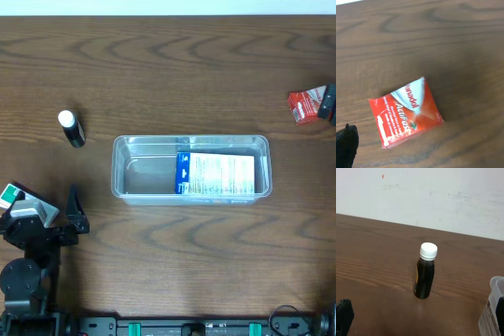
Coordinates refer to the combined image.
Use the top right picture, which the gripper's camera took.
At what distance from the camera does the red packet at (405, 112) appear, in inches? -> 7.8 in
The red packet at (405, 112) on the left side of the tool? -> yes
